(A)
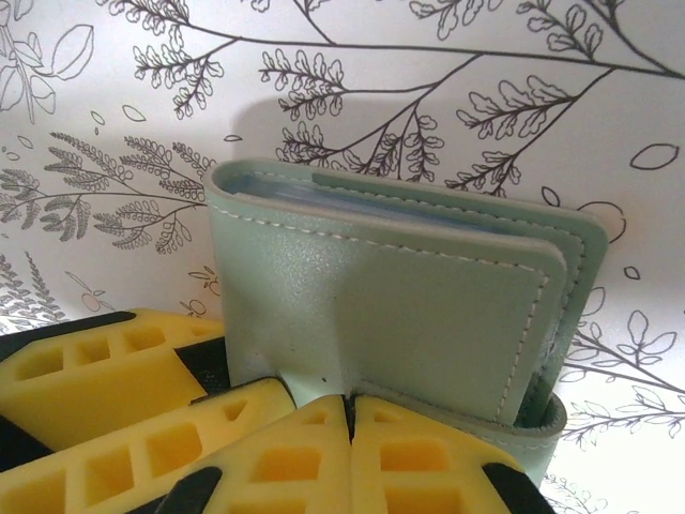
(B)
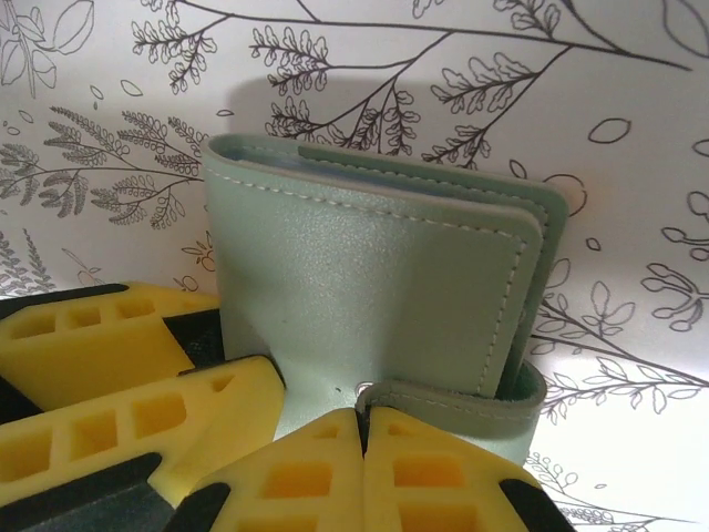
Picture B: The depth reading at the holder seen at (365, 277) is 3.3 inches.
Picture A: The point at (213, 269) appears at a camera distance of 4.7 inches.
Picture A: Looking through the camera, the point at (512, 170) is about 3.0 inches away.
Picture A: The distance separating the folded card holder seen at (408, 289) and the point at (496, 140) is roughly 1.2 inches.
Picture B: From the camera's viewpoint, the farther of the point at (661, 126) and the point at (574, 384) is the point at (574, 384).
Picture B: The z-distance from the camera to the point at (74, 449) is 3.2 inches.
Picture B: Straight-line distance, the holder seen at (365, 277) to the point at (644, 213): 2.1 inches.
